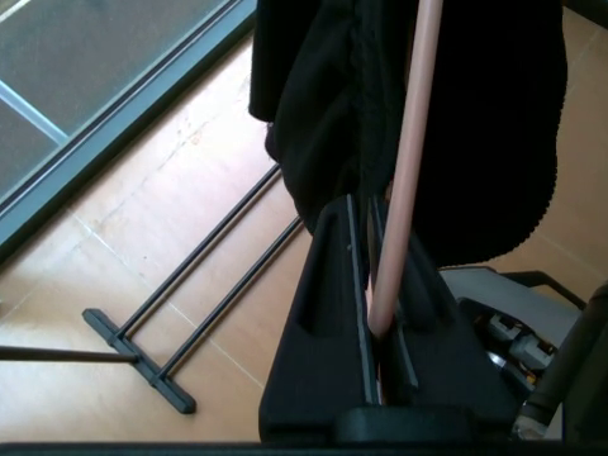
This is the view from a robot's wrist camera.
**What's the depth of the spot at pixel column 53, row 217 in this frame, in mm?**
1238

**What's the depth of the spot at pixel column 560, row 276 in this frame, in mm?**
1101

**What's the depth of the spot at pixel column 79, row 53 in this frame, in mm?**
1098

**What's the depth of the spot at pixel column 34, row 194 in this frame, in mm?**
1205

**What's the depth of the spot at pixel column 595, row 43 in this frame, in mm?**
1308

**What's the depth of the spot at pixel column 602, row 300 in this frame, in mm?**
368

